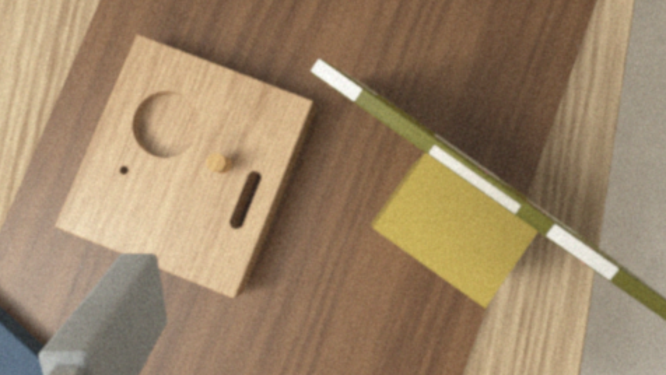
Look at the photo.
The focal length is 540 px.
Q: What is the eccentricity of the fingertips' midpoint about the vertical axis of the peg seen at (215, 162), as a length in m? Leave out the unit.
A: 0.09
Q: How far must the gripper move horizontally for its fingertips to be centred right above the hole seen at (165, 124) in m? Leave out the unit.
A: 0.12
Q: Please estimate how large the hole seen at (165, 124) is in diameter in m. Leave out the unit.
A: 0.03
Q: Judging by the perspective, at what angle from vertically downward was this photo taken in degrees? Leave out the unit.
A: 4
